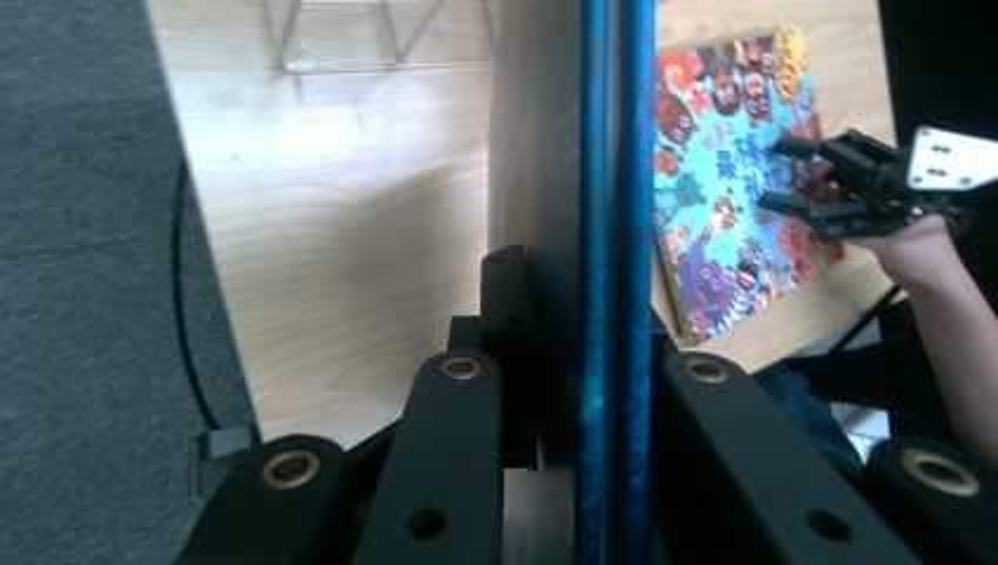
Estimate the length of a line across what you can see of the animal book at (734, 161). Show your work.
Actual size: about 25.6 cm
Edges: (715, 43), (759, 306)
Size in the image = sqrt((759 - 715)^2 + (306 - 43)^2) = 267 px
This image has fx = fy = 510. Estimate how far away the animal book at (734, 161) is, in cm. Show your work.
Depth = focal length * actual size / size in the image = 510 * 25.6 / 267 = 48.9 cm
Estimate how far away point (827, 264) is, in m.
0.559
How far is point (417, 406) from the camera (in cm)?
6.7
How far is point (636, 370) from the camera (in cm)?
6.5
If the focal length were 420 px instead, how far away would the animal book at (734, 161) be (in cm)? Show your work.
Depth = focal length * actual size / size in the image = 420 * 25.6 / 267 = 40.3 cm
